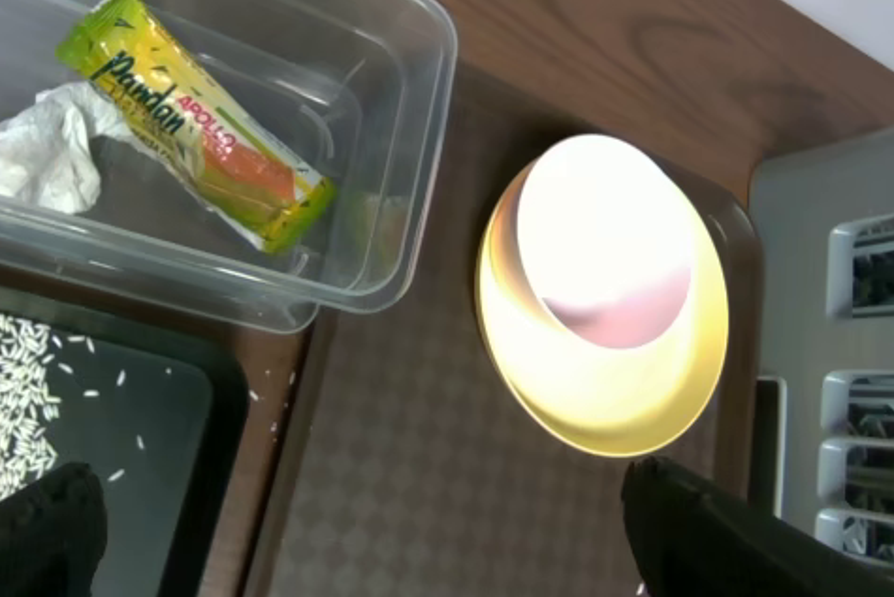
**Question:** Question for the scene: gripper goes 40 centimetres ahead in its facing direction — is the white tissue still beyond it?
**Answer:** no

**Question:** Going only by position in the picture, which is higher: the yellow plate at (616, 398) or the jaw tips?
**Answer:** the yellow plate at (616, 398)

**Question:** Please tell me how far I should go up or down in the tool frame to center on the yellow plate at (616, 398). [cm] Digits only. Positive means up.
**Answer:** -15.9

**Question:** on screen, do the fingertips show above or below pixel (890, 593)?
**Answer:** above

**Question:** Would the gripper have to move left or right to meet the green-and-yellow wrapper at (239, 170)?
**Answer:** left

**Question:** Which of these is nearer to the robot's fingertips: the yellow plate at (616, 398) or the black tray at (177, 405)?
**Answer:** black tray

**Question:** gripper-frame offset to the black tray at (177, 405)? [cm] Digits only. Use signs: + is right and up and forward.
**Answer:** -8.6, -10.9, 16.0

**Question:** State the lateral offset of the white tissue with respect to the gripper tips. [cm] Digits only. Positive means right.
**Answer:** -13.4

